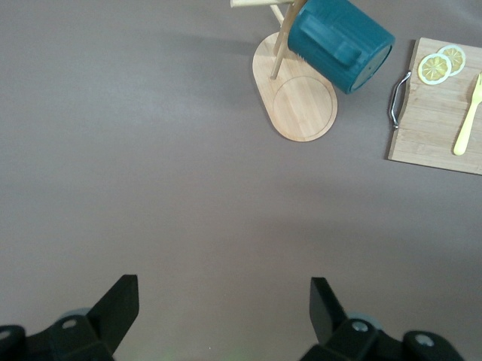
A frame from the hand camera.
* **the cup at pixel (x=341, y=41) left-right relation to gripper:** right
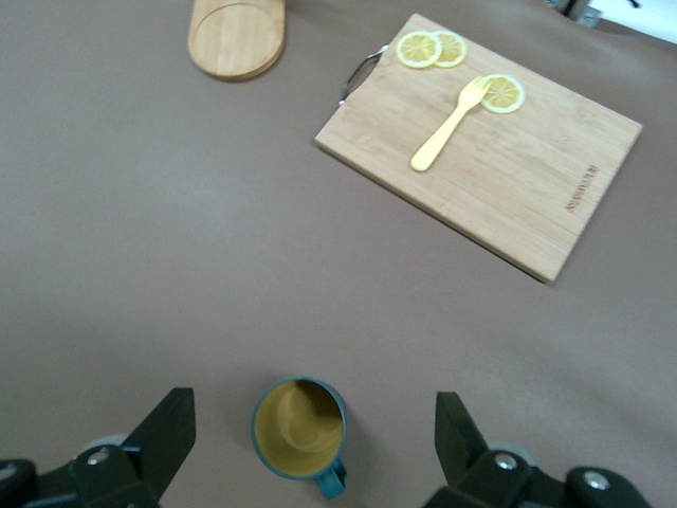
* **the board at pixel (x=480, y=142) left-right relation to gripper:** right
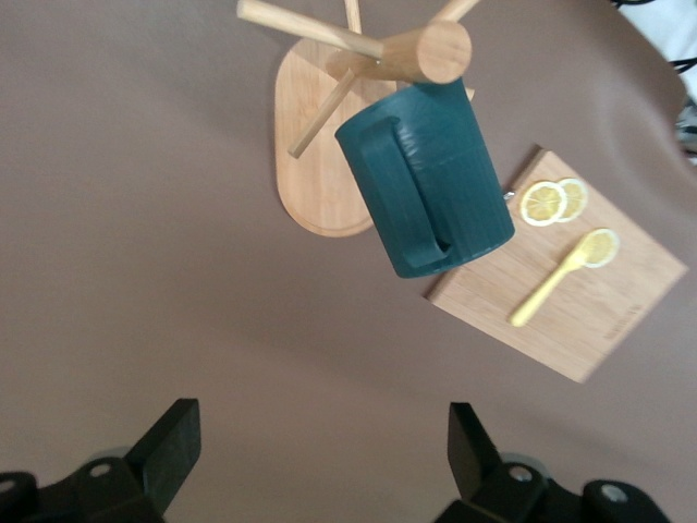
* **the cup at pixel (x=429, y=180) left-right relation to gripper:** right
